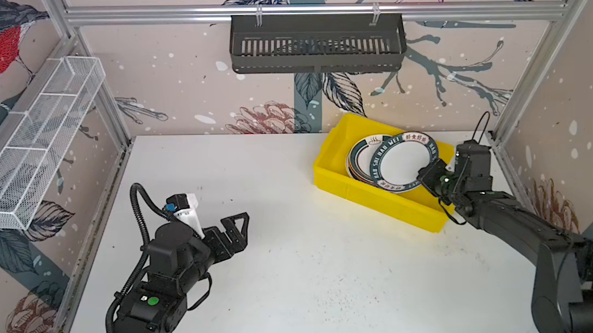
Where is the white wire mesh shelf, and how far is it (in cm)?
(4, 185), 72.7 cm
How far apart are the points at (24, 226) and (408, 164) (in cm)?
86.1
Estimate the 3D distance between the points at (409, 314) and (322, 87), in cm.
66.3
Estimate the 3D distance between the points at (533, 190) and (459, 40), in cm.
47.4
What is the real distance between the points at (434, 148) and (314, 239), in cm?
37.7
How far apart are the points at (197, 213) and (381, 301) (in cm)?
47.4
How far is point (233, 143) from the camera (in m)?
1.269
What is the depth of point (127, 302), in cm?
57.8
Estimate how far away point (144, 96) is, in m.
1.175
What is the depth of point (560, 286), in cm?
48.6
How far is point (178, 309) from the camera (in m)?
0.594
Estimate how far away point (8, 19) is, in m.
0.814
